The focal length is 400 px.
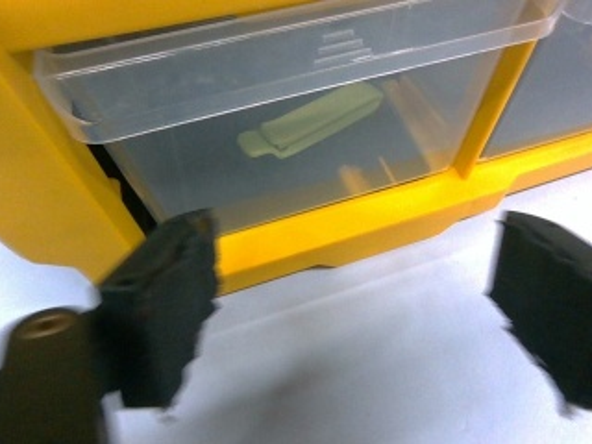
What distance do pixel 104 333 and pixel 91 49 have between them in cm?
5.1

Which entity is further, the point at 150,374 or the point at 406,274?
the point at 406,274

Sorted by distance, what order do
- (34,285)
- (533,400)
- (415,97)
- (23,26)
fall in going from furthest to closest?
(34,285) → (533,400) → (415,97) → (23,26)

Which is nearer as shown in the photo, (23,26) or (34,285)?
(23,26)

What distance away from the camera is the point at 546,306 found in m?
0.076

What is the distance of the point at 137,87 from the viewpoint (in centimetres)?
7.8

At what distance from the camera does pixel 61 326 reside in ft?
0.210

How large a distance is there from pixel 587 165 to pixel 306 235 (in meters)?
0.136

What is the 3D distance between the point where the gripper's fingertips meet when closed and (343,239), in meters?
0.033

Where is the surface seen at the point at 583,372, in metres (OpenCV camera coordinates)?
(0.050, 0.026, 0.066)

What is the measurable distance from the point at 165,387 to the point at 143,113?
5.2cm

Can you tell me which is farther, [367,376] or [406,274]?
[406,274]

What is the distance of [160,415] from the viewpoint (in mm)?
138

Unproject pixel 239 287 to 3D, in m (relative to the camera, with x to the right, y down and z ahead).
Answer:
(-0.021, 0.024, 0.151)

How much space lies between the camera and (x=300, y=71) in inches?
3.31

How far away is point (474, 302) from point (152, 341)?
129mm

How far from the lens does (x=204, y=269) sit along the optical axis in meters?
0.091

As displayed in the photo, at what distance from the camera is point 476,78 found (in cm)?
11.8

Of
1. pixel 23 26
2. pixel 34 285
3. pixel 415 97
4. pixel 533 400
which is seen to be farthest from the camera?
pixel 34 285

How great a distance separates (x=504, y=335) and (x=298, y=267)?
0.270ft

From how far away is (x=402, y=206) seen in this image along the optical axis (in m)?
0.152

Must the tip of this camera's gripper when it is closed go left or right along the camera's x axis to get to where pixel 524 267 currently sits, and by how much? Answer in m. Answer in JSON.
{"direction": "right", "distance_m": 0.033}

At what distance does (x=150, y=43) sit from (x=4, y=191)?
42 mm

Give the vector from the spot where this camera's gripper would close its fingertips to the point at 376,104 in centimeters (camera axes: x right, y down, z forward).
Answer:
(0.7, -4.1, 0.0)

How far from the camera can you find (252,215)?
0.140 meters

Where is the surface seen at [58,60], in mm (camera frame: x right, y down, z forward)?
(-42, -29, 74)

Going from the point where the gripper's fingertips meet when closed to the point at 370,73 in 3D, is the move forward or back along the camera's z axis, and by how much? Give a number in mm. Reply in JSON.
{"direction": "back", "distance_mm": 24}
